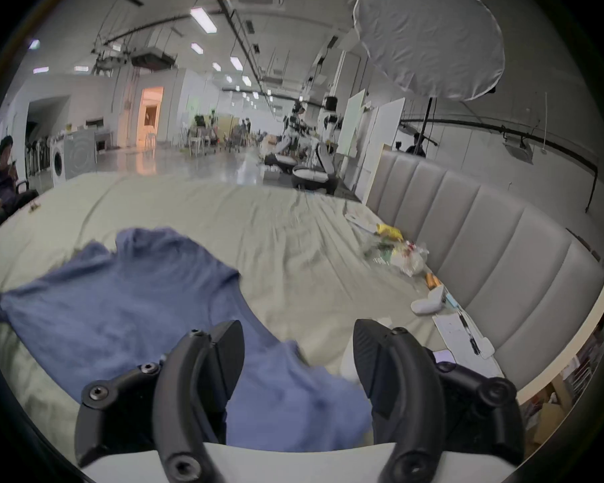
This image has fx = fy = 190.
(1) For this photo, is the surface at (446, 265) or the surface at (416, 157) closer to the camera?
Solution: The surface at (446, 265).
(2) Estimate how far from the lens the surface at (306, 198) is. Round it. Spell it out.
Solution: Thirty-seven inches.
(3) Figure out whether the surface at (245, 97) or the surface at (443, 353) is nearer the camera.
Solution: The surface at (443, 353).
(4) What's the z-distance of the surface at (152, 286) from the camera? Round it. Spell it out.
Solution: Eleven inches.
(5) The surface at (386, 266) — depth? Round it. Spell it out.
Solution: Twenty-one inches.
